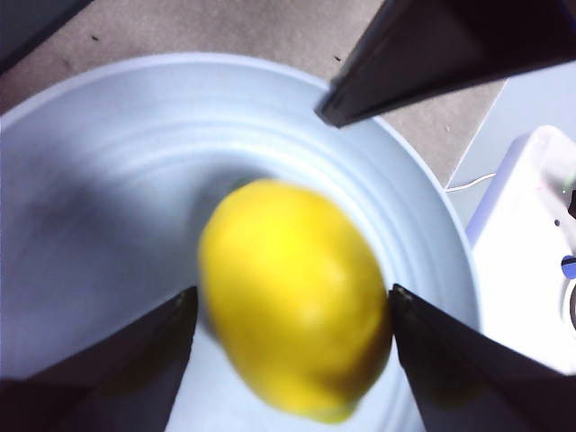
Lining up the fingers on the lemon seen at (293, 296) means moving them 0.0 cm to the left and 1.0 cm up.
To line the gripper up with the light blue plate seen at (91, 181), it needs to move 9.6 cm to the left.
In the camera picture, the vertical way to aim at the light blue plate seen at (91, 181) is up.
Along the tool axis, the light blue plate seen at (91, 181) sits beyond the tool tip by 7.2 cm.
